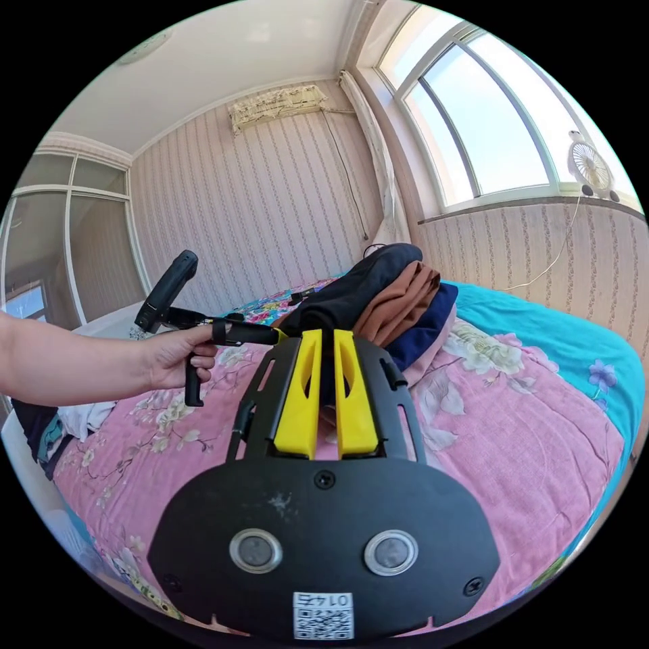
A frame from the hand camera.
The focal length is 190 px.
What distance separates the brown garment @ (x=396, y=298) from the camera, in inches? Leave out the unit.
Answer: 8.8
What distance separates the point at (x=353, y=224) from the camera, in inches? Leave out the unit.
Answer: 69.8
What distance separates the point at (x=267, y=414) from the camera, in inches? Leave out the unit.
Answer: 2.7
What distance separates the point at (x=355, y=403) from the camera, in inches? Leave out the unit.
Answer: 2.9
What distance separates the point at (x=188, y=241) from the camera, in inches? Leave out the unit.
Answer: 65.4
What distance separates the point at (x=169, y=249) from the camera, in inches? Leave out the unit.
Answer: 65.1
